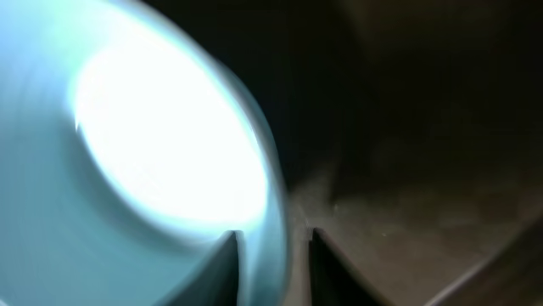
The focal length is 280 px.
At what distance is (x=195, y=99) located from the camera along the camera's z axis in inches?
4.33

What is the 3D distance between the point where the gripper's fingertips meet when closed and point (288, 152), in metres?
0.039

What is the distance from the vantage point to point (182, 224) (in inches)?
5.16

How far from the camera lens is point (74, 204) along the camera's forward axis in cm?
14.2

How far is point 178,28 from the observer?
10.4 centimetres

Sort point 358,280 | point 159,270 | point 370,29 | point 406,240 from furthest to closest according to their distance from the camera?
point 159,270 > point 406,240 > point 370,29 > point 358,280

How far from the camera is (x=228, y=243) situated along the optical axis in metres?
0.083

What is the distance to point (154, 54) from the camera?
108 mm

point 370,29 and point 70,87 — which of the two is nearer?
point 370,29

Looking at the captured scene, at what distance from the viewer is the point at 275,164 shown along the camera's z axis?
0.114m

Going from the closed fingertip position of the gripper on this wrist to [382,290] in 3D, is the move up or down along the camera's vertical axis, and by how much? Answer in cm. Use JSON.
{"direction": "down", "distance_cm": 2.7}

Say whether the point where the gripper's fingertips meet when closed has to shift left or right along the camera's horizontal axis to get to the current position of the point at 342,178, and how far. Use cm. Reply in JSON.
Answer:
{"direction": "right", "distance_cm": 2.9}

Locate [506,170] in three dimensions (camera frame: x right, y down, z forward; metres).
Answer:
(0.083, 0.007, 0.096)

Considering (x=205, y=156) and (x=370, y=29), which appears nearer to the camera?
(x=370, y=29)

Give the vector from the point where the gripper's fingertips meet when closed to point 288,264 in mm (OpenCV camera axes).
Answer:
(9, 19, 35)

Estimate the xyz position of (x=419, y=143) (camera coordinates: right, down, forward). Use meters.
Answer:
(0.054, -0.003, 0.099)

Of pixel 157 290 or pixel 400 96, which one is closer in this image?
pixel 400 96

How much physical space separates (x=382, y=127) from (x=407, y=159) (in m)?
0.016

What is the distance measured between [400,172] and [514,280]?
6.3cm

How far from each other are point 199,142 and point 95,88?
5.3cm

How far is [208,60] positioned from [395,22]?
6.7cm

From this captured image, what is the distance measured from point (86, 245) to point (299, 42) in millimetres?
151

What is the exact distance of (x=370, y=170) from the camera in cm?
10.6

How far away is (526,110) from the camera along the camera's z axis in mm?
89

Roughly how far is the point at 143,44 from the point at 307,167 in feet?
0.265

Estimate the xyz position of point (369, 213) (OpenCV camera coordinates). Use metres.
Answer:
(0.041, 0.025, 0.112)

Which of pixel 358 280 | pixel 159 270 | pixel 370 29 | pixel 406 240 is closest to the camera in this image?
pixel 358 280
